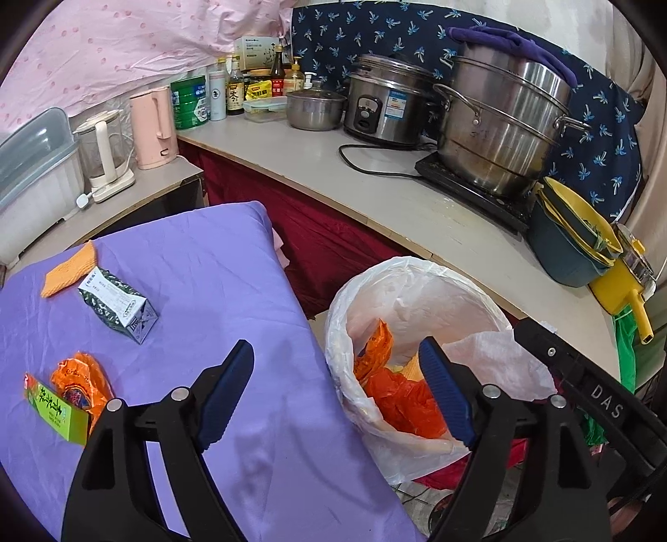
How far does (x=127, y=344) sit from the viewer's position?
22.4 centimetres

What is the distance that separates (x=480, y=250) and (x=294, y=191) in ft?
1.290

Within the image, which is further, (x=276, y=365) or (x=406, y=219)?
(x=406, y=219)

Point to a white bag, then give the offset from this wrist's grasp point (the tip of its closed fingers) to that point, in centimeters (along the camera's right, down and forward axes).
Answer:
[346,300], offset (1.3, -0.3, 14.4)

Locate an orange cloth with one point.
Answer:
[71,271]

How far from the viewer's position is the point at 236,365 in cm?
9.3

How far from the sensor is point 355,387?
21.9 centimetres

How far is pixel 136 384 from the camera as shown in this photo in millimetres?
197

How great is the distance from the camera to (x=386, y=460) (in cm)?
21.6

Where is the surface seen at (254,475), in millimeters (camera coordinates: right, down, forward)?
(-73, 186, 170)

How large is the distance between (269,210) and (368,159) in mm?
294

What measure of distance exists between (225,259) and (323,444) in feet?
0.883

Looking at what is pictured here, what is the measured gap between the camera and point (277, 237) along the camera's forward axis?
52.9 cm

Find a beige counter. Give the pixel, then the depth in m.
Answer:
[375,200], 0.432 m

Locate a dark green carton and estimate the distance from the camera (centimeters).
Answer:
[119, 302], 21.6 centimeters

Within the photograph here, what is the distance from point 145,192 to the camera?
48.8cm

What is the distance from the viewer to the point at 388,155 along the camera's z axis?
24.07 inches

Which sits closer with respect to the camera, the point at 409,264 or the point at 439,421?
the point at 439,421

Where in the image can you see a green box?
(54, 411)

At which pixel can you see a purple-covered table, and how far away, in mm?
(217, 267), 328 mm

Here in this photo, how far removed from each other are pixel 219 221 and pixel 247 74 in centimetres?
80.0

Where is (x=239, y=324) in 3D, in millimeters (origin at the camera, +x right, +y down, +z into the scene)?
(-110, 62, 278)
